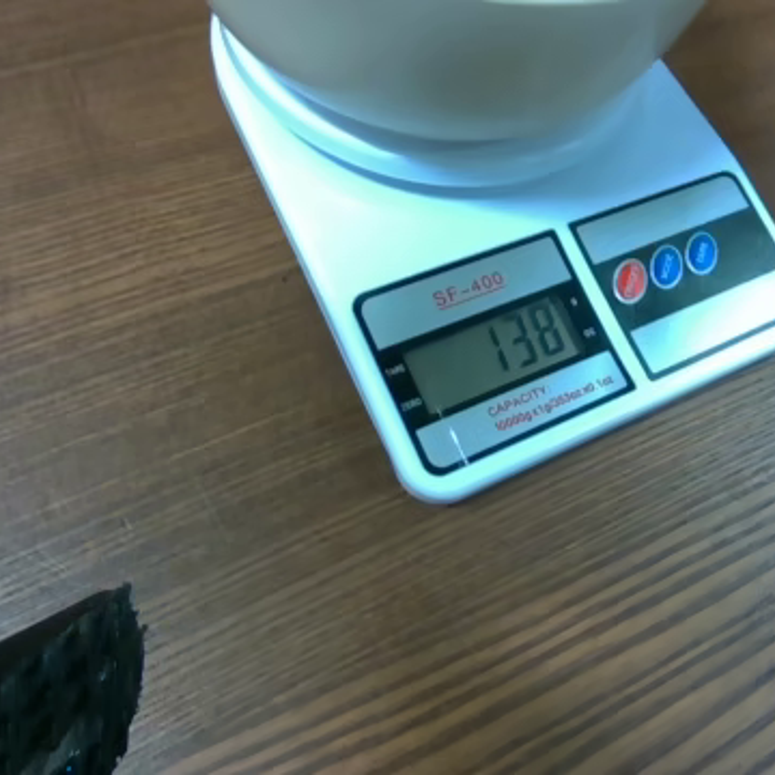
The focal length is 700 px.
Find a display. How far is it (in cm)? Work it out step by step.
Pixel: (519, 341)
Edges: (417, 385), (570, 320)
Apparent size = √((570 − 417)² + (385 − 320)²) = 166 px
True size ≈ 5.0 cm
Depth = focal length × true size / apparent size = 700 × 5.0 / 166 = 21.1 cm
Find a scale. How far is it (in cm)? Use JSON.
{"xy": [554, 276], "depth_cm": 21.1}
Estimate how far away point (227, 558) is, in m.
0.183
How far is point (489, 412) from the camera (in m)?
0.194
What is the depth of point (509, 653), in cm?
18.7
